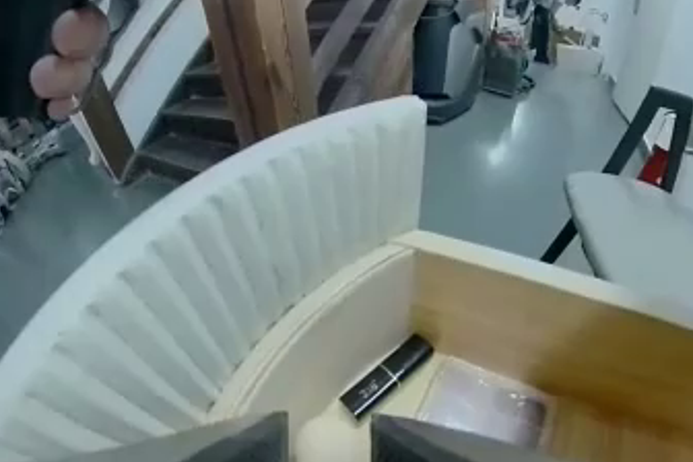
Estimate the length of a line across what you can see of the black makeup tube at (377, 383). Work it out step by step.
True size ~ 7.3 cm
Opposite edges: (349, 409), (426, 340)
Apparent size = sqrt((426 - 349)**2 + (409 - 340)**2) = 103 px
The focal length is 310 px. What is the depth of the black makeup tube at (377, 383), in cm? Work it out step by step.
Distance from the camera = focal length * true size / apparent size = 310 * 7.3 / 103 = 22.0 cm
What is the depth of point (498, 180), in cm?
131.5
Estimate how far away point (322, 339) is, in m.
0.155
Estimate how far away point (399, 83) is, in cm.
135.9
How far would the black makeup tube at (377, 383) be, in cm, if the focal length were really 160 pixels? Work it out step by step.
Distance from the camera = focal length * true size / apparent size = 160 * 7.3 / 103 = 11.3 cm
